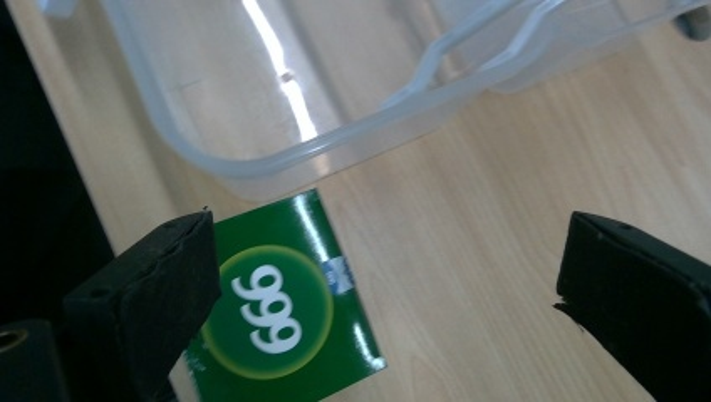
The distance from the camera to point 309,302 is 15.5 cm.
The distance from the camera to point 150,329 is 6.5 cm.
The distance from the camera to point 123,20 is 23.7 cm.
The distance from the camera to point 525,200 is 27.2 cm.
